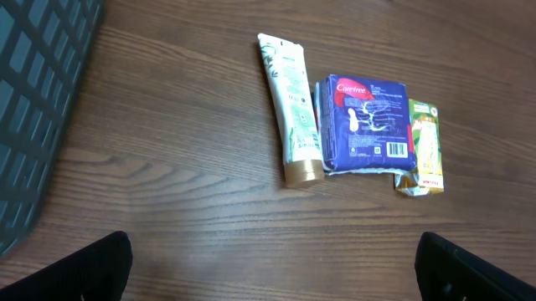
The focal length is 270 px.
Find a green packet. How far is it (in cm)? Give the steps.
Pixel: (420, 182)
Endpoints: (419, 101), (419, 195)
Size in the image = 195 - 101 = 94 px
Real size ≈ 13.6 cm
Depth = focal length · real size / size in the image = 270 · 13.6 / 94 = 39.1 cm
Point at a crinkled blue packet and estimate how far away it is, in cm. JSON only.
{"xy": [362, 104], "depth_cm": 34.8}
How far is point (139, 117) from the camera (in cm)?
32.6
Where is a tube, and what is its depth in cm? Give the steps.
Pixel: (281, 53)
Endpoints: (275, 111), (312, 104)
Size in the image = √((312 - 275)² + (111 - 104)²) = 38 px
Real size ≈ 4.9 cm
Depth = focal length · real size / size in the image = 270 · 4.9 / 38 = 34.8 cm
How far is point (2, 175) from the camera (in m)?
0.197
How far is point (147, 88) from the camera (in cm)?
33.7
